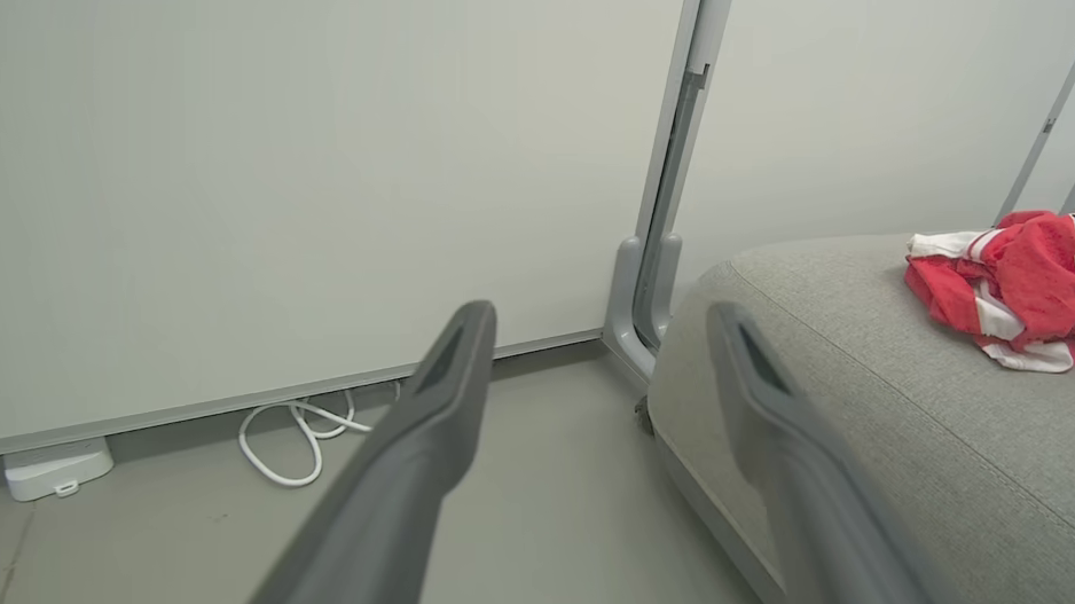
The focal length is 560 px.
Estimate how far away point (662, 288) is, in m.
0.93
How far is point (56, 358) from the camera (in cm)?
52.8
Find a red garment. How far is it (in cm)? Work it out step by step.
Pixel: (1056, 282)
Edge pixels: (1056, 214), (1062, 369)
Span in pixels = sqrt((1062 - 1056)^2 + (369 - 214)^2) = 155 px
Actual span ≈ 12.3 cm
Depth = focal length * actual span / span in pixels = 560 * 12.3 / 155 = 44.4 cm
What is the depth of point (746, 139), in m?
0.87
